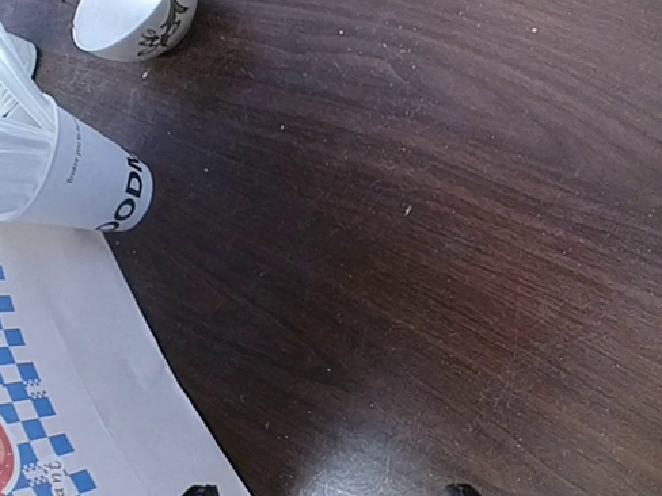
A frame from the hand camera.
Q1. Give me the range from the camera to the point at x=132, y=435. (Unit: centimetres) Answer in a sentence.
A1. Along the camera's viewing axis, the point at x=132, y=435 is 23.7 centimetres out.

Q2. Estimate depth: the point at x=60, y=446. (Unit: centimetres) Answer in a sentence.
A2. The point at x=60, y=446 lies at roughly 19.4 centimetres from the camera.

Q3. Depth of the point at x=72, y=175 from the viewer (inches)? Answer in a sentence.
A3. The point at x=72, y=175 appears at a camera distance of 10.0 inches.

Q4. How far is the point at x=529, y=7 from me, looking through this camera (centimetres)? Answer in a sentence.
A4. The point at x=529, y=7 lies at roughly 26.6 centimetres from the camera.

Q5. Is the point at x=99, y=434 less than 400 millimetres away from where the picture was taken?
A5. yes

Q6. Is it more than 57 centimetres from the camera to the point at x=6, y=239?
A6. no

